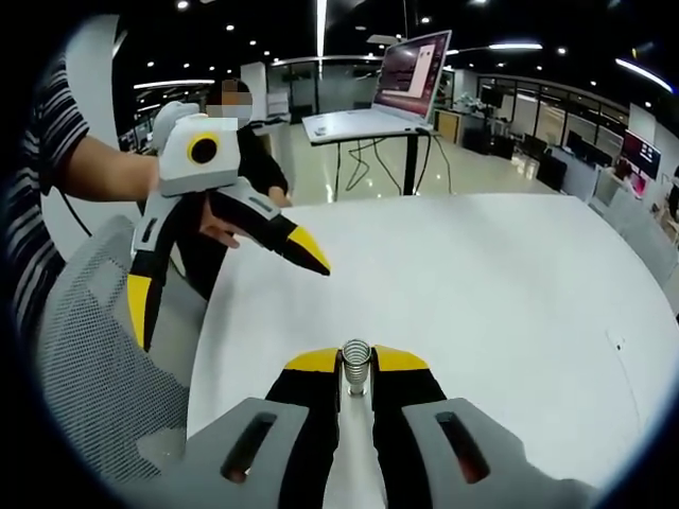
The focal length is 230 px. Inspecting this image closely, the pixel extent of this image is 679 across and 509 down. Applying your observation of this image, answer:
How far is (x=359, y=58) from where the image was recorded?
3999mm

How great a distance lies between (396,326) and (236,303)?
0.20 m

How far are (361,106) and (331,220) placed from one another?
5.57 metres

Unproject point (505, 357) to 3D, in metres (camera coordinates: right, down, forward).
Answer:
(0.169, 0.116, 0.179)

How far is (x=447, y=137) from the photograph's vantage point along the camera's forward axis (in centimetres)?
409.0

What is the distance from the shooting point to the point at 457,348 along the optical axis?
0.653 feet

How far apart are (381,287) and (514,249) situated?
0.26 meters

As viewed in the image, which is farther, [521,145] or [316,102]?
[316,102]

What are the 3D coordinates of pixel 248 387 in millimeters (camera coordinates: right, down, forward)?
(-97, 133, 172)

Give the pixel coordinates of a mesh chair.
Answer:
(96, 361)

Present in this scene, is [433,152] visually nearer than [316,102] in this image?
Yes

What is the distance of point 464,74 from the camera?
371.4 centimetres

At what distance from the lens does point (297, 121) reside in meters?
4.86

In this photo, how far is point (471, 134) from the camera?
377.4cm

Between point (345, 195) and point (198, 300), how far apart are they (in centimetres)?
208.6

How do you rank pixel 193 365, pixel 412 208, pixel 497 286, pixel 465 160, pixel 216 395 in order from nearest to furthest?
1. pixel 216 395
2. pixel 193 365
3. pixel 497 286
4. pixel 412 208
5. pixel 465 160

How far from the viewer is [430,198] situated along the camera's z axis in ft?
1.51

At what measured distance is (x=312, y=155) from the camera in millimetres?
3338
